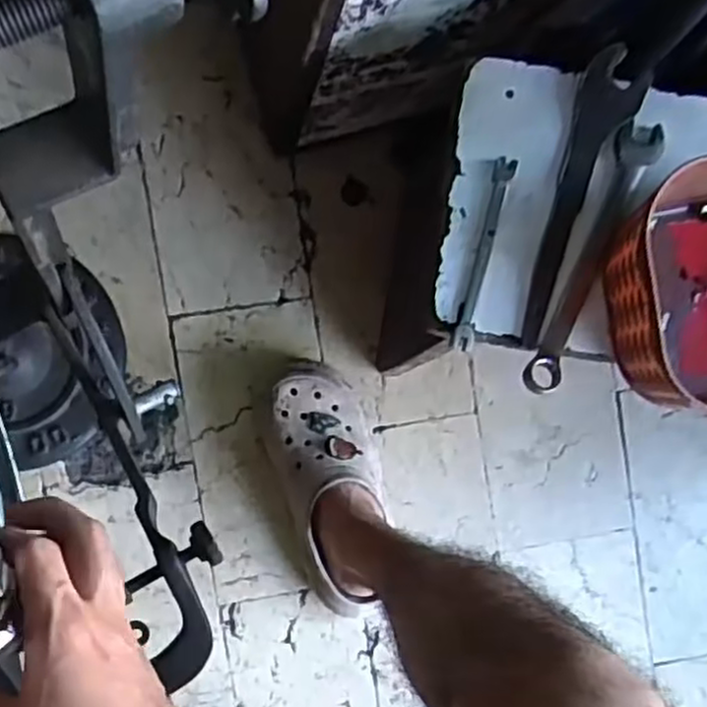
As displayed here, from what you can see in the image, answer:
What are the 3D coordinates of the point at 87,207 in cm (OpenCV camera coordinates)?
(-26.4, -13.8, 74.0)

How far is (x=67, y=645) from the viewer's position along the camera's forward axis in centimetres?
26.2

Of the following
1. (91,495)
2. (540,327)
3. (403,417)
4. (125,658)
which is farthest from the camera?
(403,417)

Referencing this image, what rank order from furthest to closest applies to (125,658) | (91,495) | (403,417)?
(403,417) > (91,495) > (125,658)

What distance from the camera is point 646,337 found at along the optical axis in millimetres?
527

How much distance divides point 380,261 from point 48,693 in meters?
0.60

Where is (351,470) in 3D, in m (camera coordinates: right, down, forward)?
(-0.004, 0.112, 0.692)

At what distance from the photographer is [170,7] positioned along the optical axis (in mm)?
303

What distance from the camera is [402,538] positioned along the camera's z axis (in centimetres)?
56.5

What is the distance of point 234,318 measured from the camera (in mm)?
763

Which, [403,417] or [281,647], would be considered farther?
[403,417]

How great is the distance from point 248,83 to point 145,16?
519 mm

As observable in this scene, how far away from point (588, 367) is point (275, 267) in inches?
13.49

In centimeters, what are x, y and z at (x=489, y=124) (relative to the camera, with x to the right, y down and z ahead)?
(8.9, -15.0, 58.4)

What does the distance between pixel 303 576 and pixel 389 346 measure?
0.25 metres

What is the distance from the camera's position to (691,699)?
830 millimetres

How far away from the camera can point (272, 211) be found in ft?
2.58

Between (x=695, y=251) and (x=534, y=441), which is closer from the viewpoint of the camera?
(x=695, y=251)

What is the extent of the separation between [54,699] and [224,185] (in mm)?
606

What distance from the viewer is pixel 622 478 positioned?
833mm

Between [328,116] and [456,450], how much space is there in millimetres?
345

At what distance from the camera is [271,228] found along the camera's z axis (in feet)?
2.55
